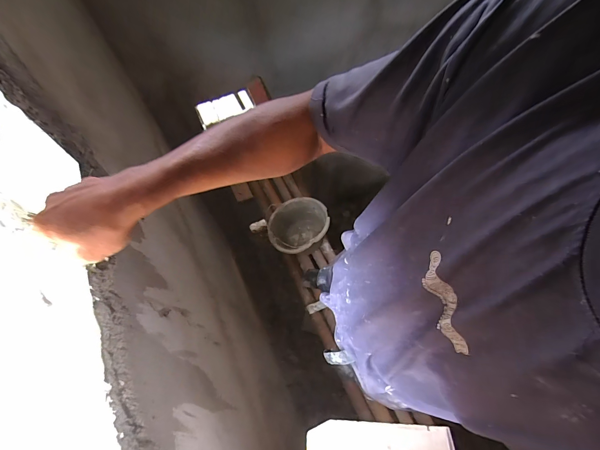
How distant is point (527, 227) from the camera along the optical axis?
0.584 feet

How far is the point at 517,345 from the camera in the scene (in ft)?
0.656

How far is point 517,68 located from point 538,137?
4.4 cm

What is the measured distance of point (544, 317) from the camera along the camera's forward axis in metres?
0.178

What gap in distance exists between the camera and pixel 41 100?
1.674ft

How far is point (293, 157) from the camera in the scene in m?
0.343

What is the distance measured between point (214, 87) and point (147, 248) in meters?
1.308

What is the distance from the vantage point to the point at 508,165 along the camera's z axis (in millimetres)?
189

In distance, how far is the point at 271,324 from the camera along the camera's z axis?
2793 millimetres

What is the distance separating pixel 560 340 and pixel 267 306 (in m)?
2.814

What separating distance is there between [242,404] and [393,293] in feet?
2.533

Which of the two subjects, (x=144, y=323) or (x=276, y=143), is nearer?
(x=276, y=143)

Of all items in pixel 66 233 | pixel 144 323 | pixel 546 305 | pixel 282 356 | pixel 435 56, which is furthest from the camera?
pixel 282 356

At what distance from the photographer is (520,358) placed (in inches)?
7.86

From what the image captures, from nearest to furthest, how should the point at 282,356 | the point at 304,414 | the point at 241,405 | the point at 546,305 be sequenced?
the point at 546,305 < the point at 241,405 < the point at 304,414 < the point at 282,356

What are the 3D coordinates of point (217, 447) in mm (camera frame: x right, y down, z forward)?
(-170, 456, 607)

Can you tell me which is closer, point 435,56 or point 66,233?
point 435,56

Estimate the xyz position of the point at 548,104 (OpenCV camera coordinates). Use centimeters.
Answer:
(14.2, -6.9, 17.0)

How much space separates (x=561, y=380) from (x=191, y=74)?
1.803 m

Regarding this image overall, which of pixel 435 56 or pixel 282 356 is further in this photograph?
pixel 282 356

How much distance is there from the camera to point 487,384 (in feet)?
0.770

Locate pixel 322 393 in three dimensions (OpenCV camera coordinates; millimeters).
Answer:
(192, 1457, 2566)

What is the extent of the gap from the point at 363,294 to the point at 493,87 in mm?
299
